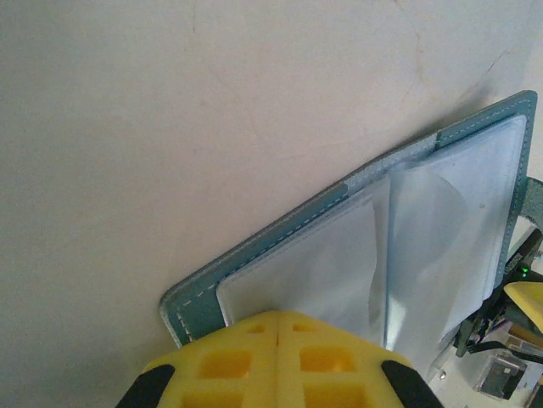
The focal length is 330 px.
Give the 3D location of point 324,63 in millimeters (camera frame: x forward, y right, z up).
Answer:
(74, 12, 31)

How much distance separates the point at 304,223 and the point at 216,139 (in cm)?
3.5

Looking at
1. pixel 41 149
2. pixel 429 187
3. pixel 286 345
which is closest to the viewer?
pixel 41 149

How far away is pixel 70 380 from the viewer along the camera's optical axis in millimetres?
63

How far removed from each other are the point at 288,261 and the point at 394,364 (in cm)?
3.4

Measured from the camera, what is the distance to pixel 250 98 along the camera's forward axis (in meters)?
0.065

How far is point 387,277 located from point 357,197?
0.147ft

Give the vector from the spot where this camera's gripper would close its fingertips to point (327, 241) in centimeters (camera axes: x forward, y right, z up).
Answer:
(0.1, 1.4, 2.4)

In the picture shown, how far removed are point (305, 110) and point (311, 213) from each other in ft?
0.089

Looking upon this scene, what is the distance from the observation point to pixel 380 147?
0.102m

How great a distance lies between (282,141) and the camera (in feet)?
0.246

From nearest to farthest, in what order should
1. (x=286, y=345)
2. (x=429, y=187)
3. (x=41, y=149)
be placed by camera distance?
1. (x=41, y=149)
2. (x=286, y=345)
3. (x=429, y=187)

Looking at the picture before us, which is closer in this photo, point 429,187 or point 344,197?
point 344,197

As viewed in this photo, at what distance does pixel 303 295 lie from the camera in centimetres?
9.7

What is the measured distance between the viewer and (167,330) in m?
0.074

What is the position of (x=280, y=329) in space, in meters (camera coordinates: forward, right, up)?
(0.078, 0.002, -0.030)

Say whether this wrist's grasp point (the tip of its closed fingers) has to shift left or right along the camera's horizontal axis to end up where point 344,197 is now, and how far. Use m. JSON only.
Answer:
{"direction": "right", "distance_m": 0.019}

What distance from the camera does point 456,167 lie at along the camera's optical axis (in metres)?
0.119

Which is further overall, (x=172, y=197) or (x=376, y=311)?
(x=376, y=311)

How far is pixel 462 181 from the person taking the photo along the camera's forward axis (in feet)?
0.415

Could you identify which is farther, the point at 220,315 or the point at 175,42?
the point at 220,315

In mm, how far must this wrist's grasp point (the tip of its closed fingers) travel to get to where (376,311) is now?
53

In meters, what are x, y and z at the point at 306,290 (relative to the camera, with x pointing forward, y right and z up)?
(0.097, 0.010, -0.025)

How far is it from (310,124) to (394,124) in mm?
38

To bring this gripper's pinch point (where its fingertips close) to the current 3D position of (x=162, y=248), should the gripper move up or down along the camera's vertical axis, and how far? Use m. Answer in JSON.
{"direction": "up", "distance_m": 0.026}

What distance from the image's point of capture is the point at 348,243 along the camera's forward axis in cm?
10.1

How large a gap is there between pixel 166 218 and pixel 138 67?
2.7 cm
